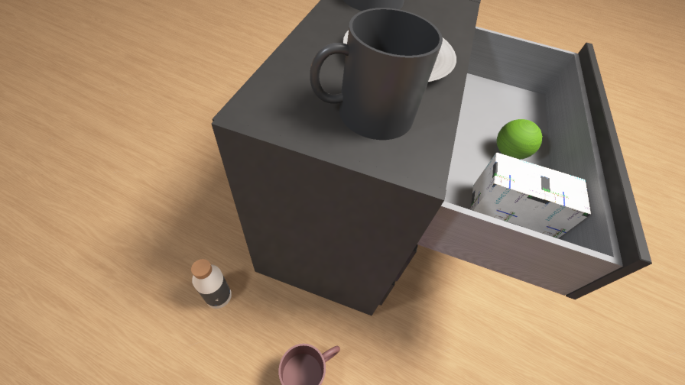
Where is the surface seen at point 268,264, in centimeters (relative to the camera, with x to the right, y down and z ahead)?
(-14.3, 14.0, 62.7)

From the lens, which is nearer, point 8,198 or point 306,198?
point 306,198

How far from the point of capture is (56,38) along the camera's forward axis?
108.7 cm

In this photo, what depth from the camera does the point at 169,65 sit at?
106.5 centimetres

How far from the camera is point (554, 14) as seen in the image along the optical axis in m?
1.620

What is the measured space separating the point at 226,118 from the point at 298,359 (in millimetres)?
456

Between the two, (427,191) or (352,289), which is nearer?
(427,191)

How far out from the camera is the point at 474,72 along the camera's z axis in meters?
0.696

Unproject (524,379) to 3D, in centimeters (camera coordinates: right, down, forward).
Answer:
(34.6, 35.6, 61.7)

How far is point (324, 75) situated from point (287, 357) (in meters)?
0.464

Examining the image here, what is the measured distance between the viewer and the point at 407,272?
721 millimetres

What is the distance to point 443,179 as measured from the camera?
340 millimetres

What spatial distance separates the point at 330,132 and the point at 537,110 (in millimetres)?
505

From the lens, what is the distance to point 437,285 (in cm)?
71.0

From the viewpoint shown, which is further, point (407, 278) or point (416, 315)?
point (407, 278)

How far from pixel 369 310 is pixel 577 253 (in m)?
0.386

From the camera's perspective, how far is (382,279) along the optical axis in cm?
50.9

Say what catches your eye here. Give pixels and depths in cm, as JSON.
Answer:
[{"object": "box", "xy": [530, 195], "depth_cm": 41.4}, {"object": "mug", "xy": [304, 364], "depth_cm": 59.0}, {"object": "ball", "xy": [519, 139], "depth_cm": 51.0}]
